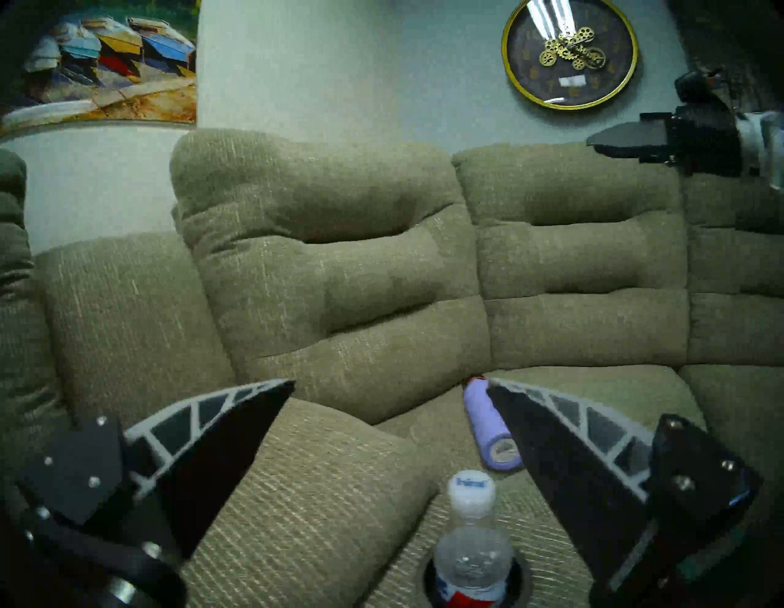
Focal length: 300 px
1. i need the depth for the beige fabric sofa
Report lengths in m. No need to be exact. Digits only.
0.66
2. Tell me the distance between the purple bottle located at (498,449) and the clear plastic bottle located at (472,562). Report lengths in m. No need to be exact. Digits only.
0.25
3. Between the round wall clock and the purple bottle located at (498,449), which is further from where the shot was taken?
round wall clock
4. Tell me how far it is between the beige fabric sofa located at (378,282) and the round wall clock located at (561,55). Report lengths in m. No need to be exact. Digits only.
1.31
